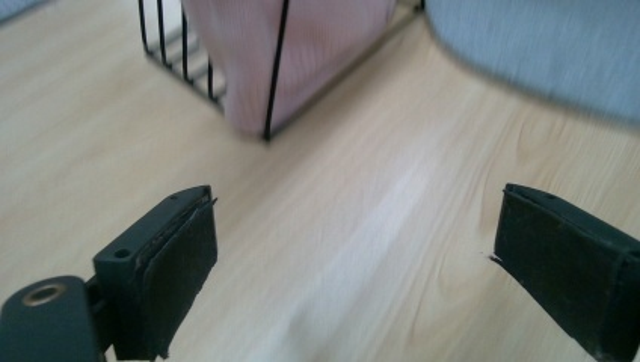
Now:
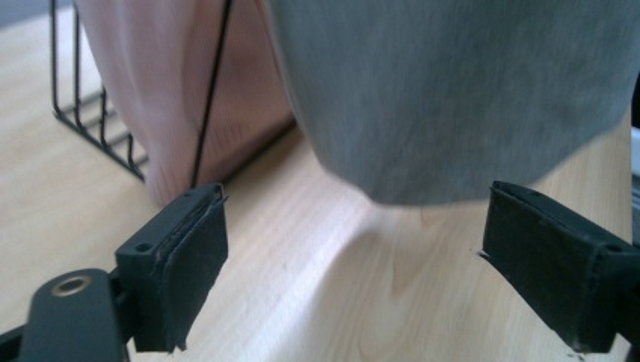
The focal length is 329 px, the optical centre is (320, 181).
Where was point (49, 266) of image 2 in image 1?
[147, 186]
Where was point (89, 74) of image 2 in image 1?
[171, 8]
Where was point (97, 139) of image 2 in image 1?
[181, 75]
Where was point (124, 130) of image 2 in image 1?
[205, 61]
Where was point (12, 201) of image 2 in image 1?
[116, 130]
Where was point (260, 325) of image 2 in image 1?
[334, 251]
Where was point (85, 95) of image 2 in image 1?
[170, 30]
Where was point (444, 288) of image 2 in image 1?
hidden
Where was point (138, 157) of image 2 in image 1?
[217, 87]
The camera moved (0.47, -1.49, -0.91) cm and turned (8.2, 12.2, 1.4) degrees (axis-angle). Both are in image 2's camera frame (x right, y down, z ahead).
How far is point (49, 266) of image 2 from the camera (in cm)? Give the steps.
Same point in image 1: (147, 186)
Lens distortion: small
With the camera's turn undone = (147, 186) rotated by (-8.2, -12.2, -1.4) degrees = (42, 244)
Disparity in y = 244 − 266 = -22 px
Pixels from centre = 244 − 181 = 63 px
Depth = (focal length × move down − pixels from centre × move ahead) / disparity = (329 × (-1.49) − 63 × (-0.91)) / (-22) = (-490.21 − (-57.33)) / (-22) = -432.88 / (-22) = 19.7 cm
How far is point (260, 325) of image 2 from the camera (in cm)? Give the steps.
Same point in image 1: (334, 251)
Lens distortion: small
With the camera's turn undone = (334, 251) rotated by (-8.2, -12.2, -1.4) degrees = (265, 304)
Disparity in y = 304 − 325 = -21 px
Pixels from centre = 304 − 181 = 123 px
Depth = (focal length × move down − pixels from centre × move ahead) / disparity = (329 × (-1.49) − 123 × (-0.91)) / (-21) = (-490.21 − (-111.93)) / (-21) = -378.28 / (-21) = 18.0 cm
